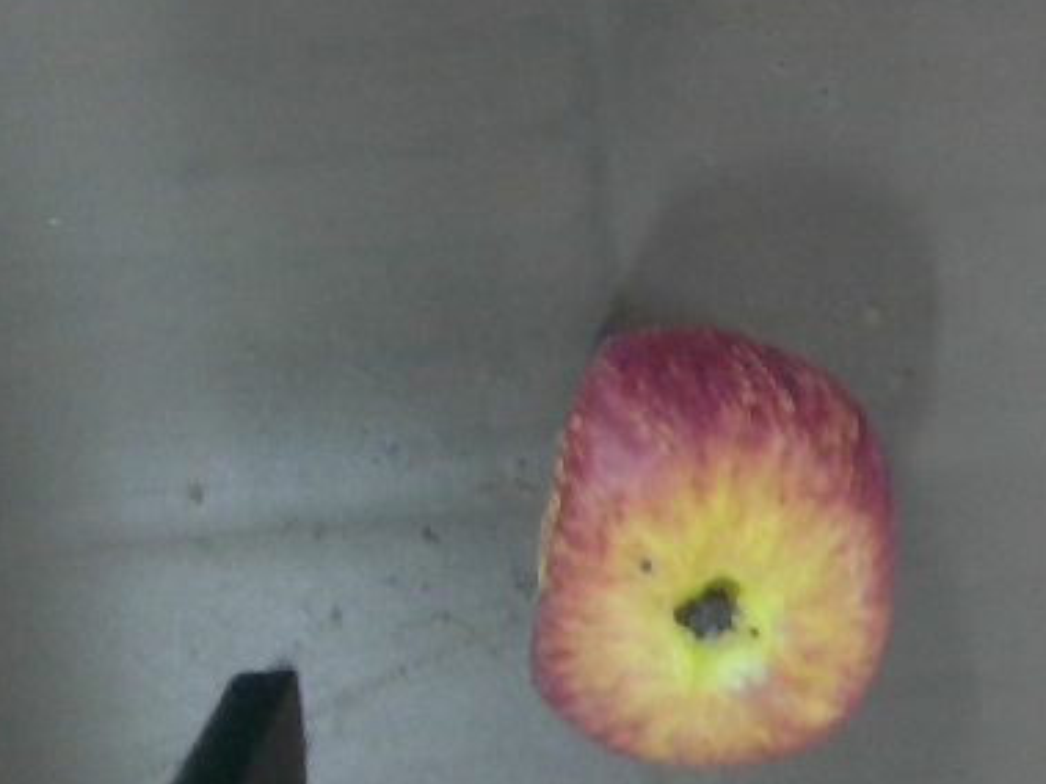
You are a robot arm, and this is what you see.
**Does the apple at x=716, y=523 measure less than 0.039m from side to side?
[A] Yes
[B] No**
B

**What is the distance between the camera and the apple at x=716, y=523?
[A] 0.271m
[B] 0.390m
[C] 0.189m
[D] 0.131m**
C

